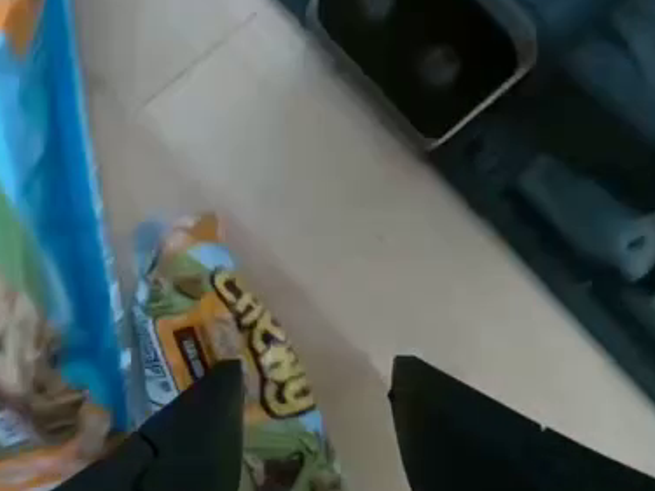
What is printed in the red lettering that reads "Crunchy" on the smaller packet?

The large lettering is yellow and appears to read "Chewy".

Could you work out the distance between the spot @ (21, 219) and the surface at (633, 406)?

My estimate is 15 cm.

For this image, determine the depth of the spot @ (257, 392).

It's 11 cm away.

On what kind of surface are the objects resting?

A smooth, pale beige surface

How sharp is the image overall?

The image is rather soft and blurry overall.

